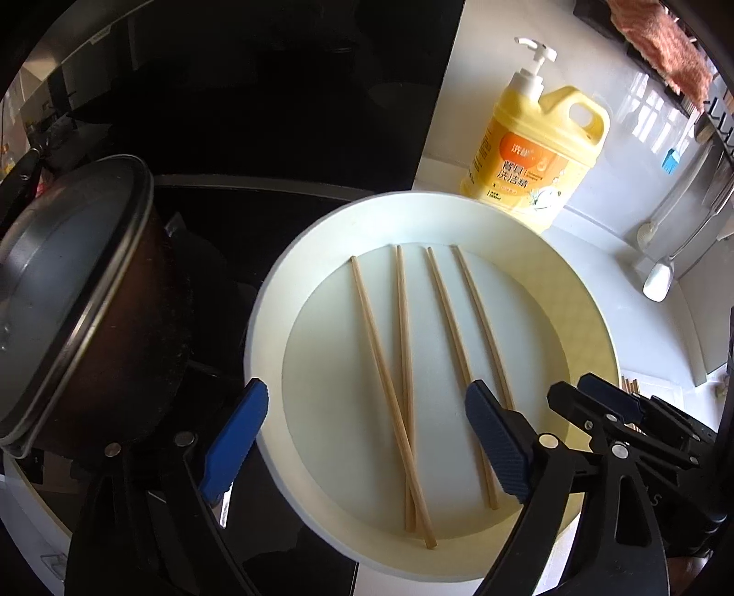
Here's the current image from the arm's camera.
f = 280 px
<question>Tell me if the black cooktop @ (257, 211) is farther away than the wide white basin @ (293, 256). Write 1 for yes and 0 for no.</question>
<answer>1</answer>
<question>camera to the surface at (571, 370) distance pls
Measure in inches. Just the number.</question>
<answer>8.7</answer>
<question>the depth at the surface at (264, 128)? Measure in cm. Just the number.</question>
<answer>26.0</answer>
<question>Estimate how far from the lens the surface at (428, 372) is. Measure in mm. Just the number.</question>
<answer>207</answer>
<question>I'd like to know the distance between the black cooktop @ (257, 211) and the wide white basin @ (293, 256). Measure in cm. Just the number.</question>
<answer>16.7</answer>
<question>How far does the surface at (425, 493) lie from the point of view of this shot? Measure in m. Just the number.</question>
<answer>0.161</answer>
